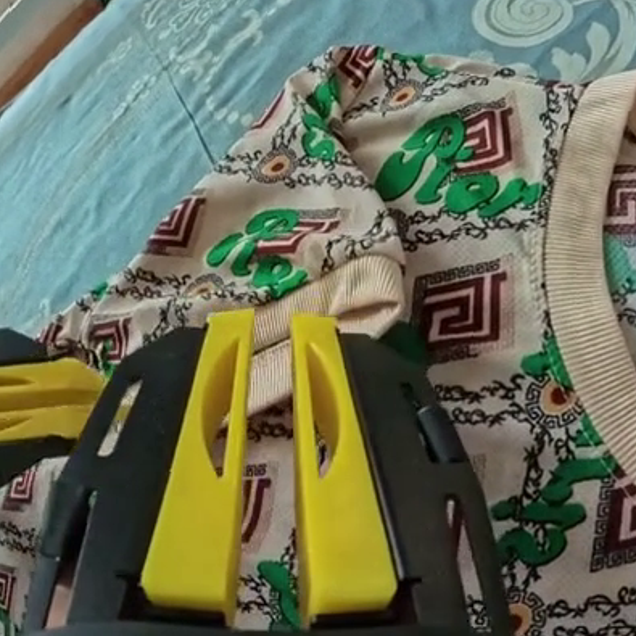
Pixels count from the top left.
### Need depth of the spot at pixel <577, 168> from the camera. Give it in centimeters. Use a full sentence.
The spot at pixel <577, 168> has a depth from the camera of 19.5 cm.

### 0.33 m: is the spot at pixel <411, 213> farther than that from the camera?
No

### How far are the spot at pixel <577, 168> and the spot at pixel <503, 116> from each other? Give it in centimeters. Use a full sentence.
The vector from the spot at pixel <577, 168> to the spot at pixel <503, 116> has a length of 5.0 cm.

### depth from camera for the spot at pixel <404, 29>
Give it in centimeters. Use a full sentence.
The range from the camera to the spot at pixel <404, 29> is 28.3 cm.

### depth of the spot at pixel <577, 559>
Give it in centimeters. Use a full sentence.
The z-distance from the camera to the spot at pixel <577, 559> is 14.9 cm.

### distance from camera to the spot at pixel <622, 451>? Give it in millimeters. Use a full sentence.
The spot at pixel <622, 451> is at a depth of 154 mm.

